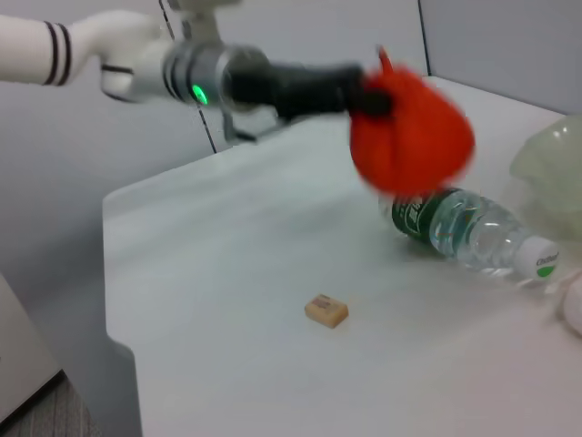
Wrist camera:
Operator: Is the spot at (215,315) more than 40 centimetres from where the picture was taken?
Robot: Yes.
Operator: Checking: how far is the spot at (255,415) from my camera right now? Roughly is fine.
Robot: 0.40 metres.
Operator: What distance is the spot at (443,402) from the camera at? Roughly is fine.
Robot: 0.37 metres.
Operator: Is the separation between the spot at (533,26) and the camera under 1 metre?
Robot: Yes.
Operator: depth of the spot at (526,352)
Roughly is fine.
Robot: 0.39 metres.
